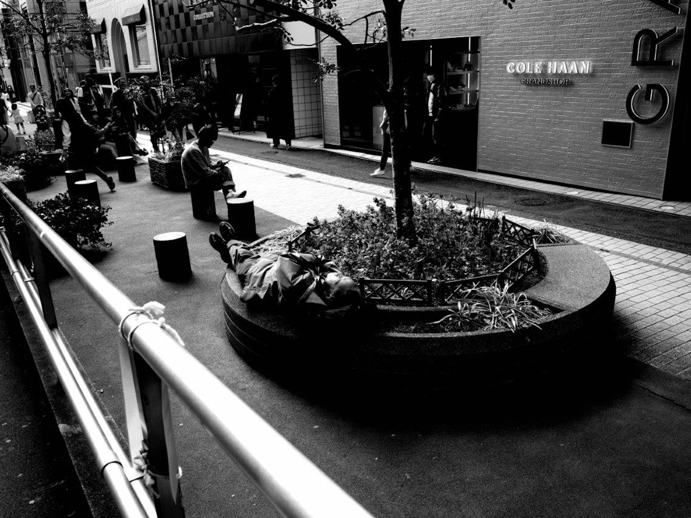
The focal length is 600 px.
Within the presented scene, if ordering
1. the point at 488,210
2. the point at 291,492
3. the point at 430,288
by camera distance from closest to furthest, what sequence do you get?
the point at 291,492 → the point at 430,288 → the point at 488,210

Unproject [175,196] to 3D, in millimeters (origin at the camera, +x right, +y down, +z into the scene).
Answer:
(-3561, -1318, 12477)

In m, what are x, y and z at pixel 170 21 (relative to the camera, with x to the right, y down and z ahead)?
(-7.41, -10.07, 25.15)

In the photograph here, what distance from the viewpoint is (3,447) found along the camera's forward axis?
3.73m

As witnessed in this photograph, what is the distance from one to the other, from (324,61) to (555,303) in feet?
41.9

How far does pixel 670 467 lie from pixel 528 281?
212 centimetres

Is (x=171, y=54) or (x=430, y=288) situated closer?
(x=430, y=288)

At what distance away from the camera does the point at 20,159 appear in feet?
45.1

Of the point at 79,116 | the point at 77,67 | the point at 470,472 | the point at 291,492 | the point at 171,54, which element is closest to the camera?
the point at 291,492

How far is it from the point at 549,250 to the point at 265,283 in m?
3.17

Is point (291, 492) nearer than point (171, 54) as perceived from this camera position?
Yes

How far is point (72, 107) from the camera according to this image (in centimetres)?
1305

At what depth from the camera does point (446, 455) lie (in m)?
3.90

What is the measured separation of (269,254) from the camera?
5806 millimetres

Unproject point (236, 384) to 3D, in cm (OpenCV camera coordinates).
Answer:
(-88, 102, 484)

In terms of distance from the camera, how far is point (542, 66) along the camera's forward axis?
452 inches

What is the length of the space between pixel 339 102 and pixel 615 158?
8.66 meters

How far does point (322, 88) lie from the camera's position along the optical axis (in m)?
17.7

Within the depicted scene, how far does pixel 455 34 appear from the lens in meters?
13.1

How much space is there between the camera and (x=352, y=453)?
3.97 m

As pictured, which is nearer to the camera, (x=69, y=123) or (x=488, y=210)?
(x=488, y=210)

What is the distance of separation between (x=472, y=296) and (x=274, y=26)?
3820 millimetres

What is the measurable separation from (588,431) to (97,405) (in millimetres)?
3196
